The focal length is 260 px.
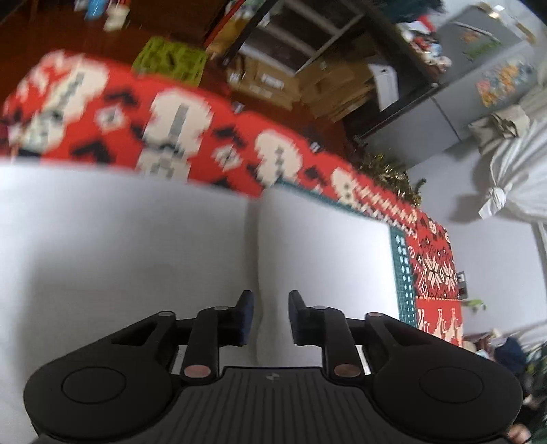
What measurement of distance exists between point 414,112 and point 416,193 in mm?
665

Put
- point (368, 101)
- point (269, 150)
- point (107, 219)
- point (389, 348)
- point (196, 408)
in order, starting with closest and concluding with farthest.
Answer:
point (196, 408) → point (389, 348) → point (107, 219) → point (269, 150) → point (368, 101)

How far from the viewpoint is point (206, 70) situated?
974 millimetres

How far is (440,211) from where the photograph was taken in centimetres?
146.9

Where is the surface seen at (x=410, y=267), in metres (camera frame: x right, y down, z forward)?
(0.251, 0.054, 0.419)

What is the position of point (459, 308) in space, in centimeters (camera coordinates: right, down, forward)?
(52.4, 19.7, 55.8)

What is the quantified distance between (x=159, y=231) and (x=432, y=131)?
5.564 ft

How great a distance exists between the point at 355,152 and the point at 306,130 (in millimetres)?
385

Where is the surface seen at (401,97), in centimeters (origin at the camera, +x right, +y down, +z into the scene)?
(74.4, -82.1, 117.6)

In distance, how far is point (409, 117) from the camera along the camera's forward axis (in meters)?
1.22

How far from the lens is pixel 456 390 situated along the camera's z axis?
0.04 m

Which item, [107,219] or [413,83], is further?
[413,83]

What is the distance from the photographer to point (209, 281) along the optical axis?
0.642ft

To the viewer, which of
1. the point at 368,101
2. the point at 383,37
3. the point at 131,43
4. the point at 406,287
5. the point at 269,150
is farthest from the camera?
the point at 368,101

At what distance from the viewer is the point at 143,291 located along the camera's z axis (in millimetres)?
163

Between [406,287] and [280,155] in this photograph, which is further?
[406,287]

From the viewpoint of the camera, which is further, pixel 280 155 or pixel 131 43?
pixel 131 43

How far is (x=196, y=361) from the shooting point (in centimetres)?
6.4

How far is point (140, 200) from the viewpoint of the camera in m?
0.18

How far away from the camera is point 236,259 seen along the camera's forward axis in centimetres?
21.6

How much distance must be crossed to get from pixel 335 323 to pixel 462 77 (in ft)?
5.09

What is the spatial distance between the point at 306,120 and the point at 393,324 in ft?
4.63

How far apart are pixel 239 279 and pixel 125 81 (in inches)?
9.52
